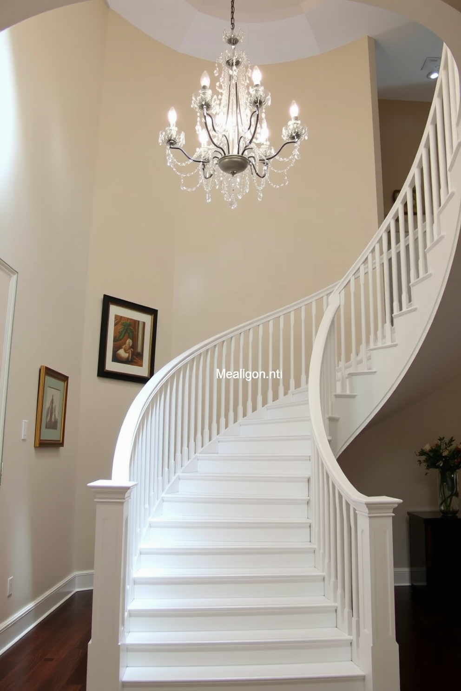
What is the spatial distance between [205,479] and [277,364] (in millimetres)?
1916

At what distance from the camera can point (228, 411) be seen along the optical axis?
17.8 feet

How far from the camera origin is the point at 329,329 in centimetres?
401

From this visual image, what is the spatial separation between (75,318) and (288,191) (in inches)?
114

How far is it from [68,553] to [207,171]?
333 cm

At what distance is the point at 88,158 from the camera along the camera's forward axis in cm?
505

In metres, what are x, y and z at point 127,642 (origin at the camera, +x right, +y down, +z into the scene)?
(-0.52, 1.50, 2.65)

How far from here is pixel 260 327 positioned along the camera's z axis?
4.84 m

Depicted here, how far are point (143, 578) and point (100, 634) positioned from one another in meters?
0.62

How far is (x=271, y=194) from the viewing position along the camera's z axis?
600 cm

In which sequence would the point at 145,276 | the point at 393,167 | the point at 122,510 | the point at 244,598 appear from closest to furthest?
1. the point at 122,510
2. the point at 244,598
3. the point at 145,276
4. the point at 393,167

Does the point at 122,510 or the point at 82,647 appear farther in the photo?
the point at 82,647

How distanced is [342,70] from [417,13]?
453cm

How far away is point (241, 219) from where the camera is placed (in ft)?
19.5

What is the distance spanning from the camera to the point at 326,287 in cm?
493

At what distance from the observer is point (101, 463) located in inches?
190

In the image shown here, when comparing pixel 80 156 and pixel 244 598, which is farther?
pixel 80 156

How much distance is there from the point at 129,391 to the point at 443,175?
11.0 ft

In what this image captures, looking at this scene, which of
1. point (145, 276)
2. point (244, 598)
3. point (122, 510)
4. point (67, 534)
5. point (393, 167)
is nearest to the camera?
point (122, 510)

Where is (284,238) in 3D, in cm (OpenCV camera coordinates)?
(61, -121, 591)

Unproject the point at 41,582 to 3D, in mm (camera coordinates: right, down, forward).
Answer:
(-1384, 1731, 3828)

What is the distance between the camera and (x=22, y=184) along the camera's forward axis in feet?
11.5

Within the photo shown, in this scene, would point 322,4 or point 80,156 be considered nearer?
point 80,156
